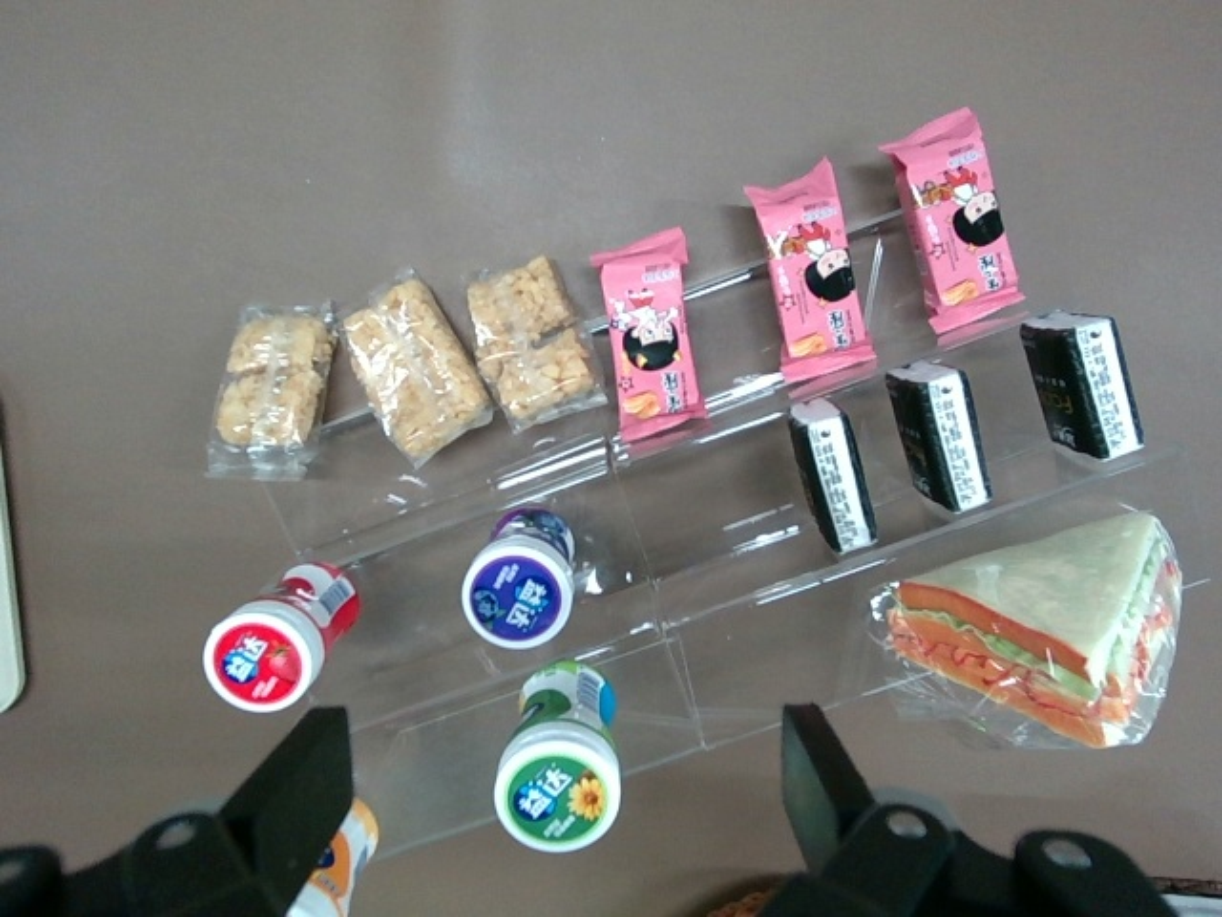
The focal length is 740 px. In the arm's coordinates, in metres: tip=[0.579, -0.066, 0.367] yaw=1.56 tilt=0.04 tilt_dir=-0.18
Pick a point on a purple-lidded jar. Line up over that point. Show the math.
Purple-lidded jar: pixel (520, 581)
Going straight down, the gripper lands at: (611, 446)
Offset right in the picture ~ -0.042 m
Offset up in the picture ~ -0.040 m
Picture right, in the arm's axes = (cos(yaw), sin(yaw)) = (cos(1.56), sin(1.56)) = (0.011, 1.000)
Picture up, in the arm's axes = (-sin(yaw), cos(yaw)) = (-1.000, 0.011)
Move = offset right * picture right + offset up * picture up = -0.042 * (0.011, 1.000) + (-0.040) * (-1.000, 0.011) = (0.040, -0.042) m
Goal = tip + move = (0.579, -0.066) + (0.040, -0.042) = (0.619, -0.108) m
Length of the move = sqrt(0.040**2 + (-0.042)**2) = 0.058 m
Lined up to begin with (within 0.02 m)? 0.058 >= 0.02, so no
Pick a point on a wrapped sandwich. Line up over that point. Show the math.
Wrapped sandwich: pixel (1041, 621)
Going straight down, the gripper lands at: (611, 446)
Offset right in the picture ~ 0.182 m
Offset up in the picture ~ -0.043 m
Picture right, in the arm's axes = (cos(yaw), sin(yaw)) = (cos(1.56), sin(1.56)) = (0.011, 1.000)
Picture up, in the arm's axes = (-sin(yaw), cos(yaw)) = (-1.000, 0.011)
Move = offset right * picture right + offset up * picture up = 0.182 * (0.011, 1.000) + (-0.043) * (-1.000, 0.011) = (0.045, 0.182) m
Goal = tip + move = (0.579, -0.066) + (0.045, 0.182) = (0.624, 0.116) m
Length of the move = sqrt(0.045**2 + 0.182**2) = 0.187 m
Lined up to begin with (within 0.02 m)? 0.187 >= 0.02, so no
